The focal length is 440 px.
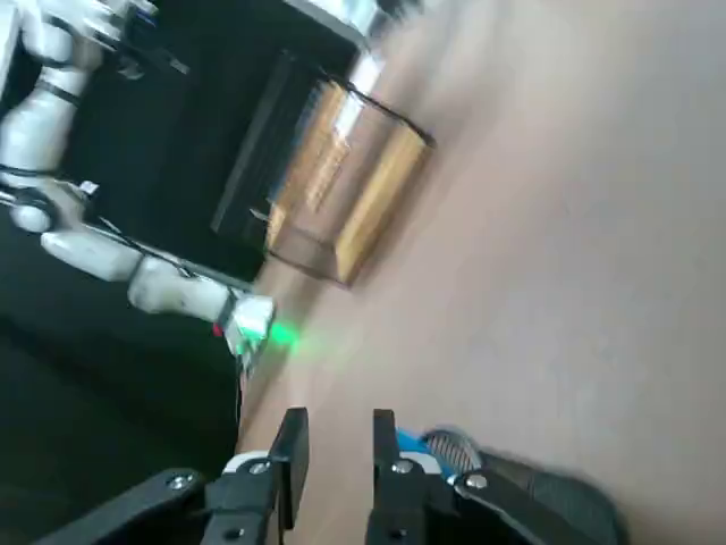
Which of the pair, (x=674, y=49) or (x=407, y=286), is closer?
(x=674, y=49)

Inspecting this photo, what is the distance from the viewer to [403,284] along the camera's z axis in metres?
0.603

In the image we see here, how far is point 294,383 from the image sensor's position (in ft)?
2.882

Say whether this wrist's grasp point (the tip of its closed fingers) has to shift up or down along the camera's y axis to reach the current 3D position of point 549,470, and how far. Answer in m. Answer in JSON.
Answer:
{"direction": "down", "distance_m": 0.071}

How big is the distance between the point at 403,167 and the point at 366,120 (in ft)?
0.363

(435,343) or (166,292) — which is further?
(166,292)

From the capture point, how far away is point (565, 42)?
481 mm

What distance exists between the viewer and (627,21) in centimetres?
39.9

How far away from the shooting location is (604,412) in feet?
0.864

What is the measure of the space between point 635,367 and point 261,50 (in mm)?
1639

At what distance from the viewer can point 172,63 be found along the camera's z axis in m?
1.514

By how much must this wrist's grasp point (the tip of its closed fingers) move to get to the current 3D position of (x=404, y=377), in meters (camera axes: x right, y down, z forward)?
(0.054, 0.062, 0.341)

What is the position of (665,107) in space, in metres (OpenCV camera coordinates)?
(0.219, -0.122, 0.318)

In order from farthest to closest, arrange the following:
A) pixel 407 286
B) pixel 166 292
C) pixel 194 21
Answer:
pixel 194 21, pixel 166 292, pixel 407 286

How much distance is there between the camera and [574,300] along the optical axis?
1.050 ft

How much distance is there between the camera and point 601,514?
232mm

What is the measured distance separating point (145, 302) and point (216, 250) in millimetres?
529

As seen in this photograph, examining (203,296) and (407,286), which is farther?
(203,296)

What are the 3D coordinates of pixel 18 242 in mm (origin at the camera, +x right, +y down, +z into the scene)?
(-1078, -100, 1358)

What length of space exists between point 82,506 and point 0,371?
403 millimetres

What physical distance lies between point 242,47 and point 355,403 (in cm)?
142.6

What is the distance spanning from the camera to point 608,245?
0.313m

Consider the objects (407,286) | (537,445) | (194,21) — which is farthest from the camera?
(194,21)

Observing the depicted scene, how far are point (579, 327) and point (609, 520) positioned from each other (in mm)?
122

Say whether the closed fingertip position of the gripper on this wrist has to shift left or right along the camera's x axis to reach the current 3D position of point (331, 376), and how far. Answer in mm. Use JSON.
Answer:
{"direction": "left", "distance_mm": 44}

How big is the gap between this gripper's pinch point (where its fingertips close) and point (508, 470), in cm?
18.8

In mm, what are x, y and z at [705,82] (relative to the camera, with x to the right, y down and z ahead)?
(231, -130, 296)
